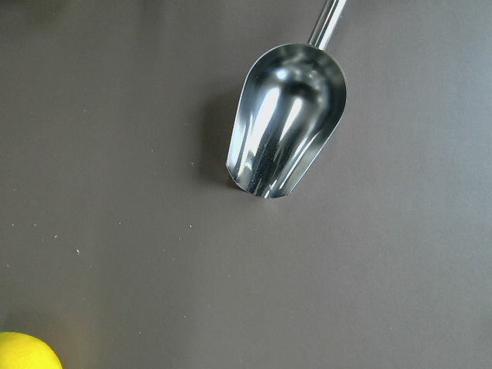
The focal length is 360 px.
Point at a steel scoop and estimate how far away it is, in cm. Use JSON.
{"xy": [290, 107], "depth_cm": 35.2}
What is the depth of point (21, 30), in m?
0.382
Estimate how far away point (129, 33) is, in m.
0.383
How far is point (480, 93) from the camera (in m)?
0.379
